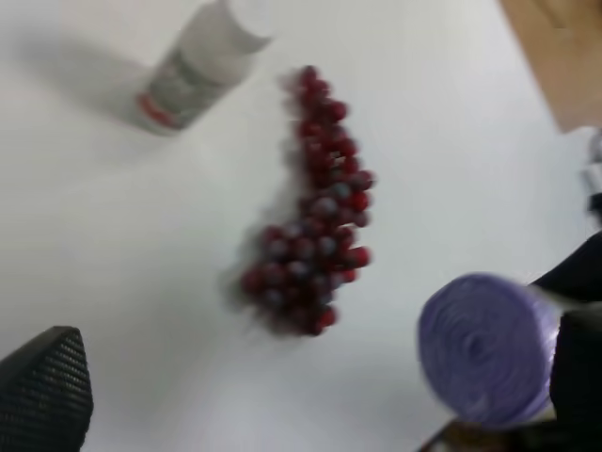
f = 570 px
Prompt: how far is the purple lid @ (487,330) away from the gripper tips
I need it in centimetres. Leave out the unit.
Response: 13.7

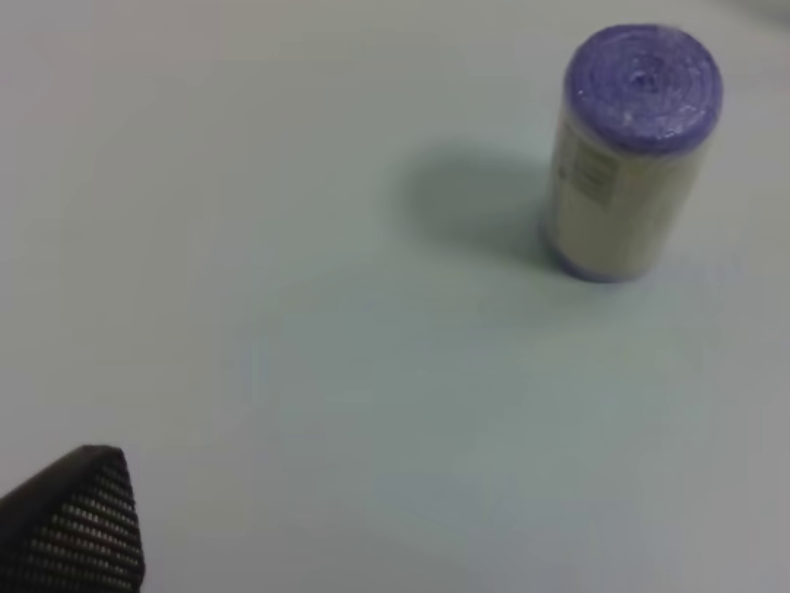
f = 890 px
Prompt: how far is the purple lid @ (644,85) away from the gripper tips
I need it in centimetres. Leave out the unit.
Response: 26.4

